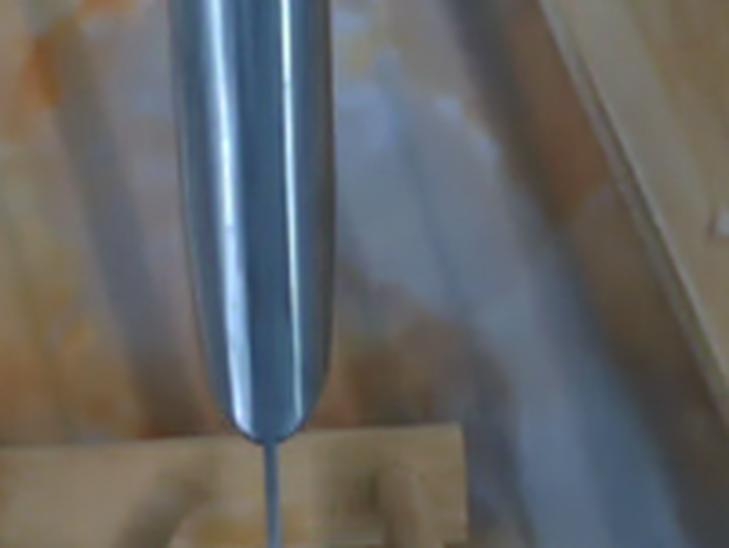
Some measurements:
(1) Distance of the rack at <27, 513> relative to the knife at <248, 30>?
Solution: about 0.173 metres
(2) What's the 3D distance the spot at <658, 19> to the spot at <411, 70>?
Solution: about 0.048 metres
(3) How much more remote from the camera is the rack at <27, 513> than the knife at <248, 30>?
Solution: about 0.150 metres
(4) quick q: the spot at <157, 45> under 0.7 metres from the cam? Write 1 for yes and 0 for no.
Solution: 1
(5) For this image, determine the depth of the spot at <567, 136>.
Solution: about 0.319 metres
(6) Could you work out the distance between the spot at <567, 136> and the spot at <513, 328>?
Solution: about 0.039 metres
